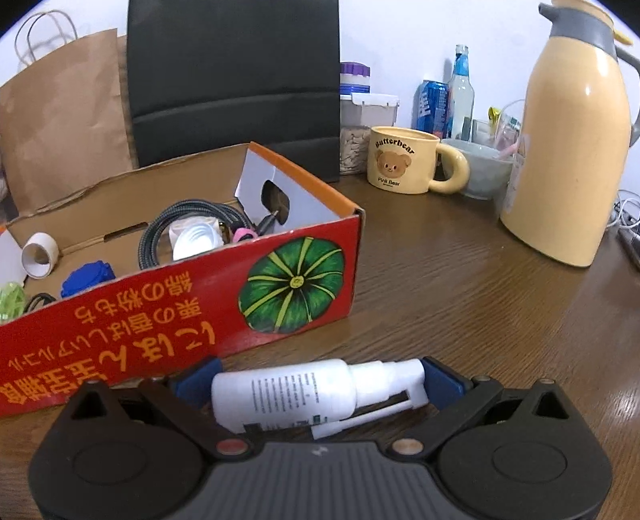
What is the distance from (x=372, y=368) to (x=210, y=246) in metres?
0.151

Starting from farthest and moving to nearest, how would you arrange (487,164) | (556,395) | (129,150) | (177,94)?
(487,164), (129,150), (177,94), (556,395)

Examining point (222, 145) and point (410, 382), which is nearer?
point (410, 382)

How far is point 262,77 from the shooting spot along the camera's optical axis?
0.297 metres

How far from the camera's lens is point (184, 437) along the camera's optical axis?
0.170ft

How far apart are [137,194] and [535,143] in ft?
1.403

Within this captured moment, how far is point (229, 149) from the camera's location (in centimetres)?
30.5

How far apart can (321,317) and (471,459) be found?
0.133m

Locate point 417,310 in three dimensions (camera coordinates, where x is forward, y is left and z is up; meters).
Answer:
(0.194, -0.067, -0.034)

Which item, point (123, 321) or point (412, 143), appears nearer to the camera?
point (123, 321)

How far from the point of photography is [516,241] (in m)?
0.283

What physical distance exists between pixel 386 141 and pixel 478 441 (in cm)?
36.0

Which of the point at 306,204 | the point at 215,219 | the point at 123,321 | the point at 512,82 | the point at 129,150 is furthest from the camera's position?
the point at 512,82

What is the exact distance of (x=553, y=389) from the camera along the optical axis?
6.5 centimetres

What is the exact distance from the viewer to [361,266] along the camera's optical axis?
0.236m

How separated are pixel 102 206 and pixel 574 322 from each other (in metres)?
0.474

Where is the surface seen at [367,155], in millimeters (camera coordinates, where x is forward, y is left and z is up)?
(426, -70, 158)

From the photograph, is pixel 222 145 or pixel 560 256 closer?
pixel 560 256

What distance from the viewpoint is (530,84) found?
0.734 feet

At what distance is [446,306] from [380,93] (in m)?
0.464

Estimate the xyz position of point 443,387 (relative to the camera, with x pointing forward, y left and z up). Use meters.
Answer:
(0.099, -0.047, -0.047)

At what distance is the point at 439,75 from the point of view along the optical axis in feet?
1.715

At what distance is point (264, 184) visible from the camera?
26.7 cm
